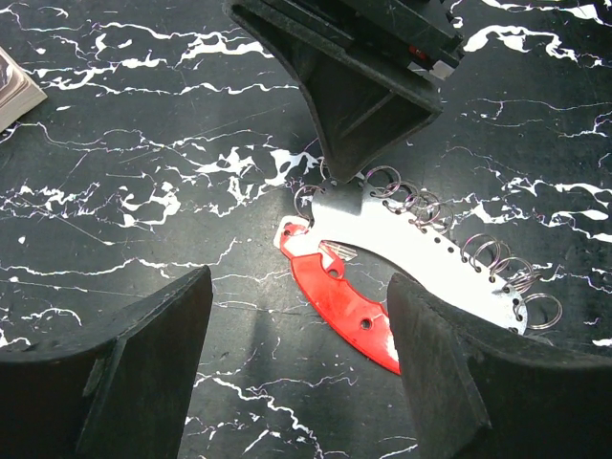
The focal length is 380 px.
Tell me how much farther the gripper must advance to line up with the book located at x=20, y=93. I need it in mm.
=> About 162 mm
State whether the book located at x=20, y=93 appears left or right of the gripper.
=> Left
